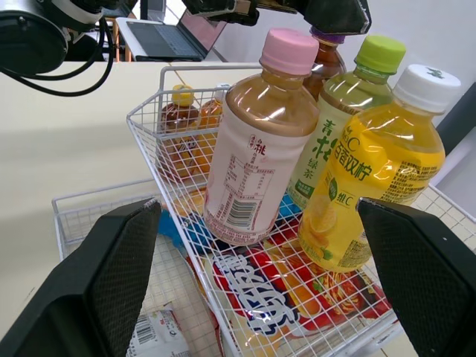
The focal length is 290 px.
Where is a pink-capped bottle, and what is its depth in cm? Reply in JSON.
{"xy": [270, 111], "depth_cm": 17.5}
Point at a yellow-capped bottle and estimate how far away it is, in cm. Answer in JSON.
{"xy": [385, 158], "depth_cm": 17.0}
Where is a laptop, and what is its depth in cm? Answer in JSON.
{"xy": [187, 41], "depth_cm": 112.3}
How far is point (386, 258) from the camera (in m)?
0.085
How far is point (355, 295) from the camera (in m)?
0.258
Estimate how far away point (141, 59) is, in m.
0.980
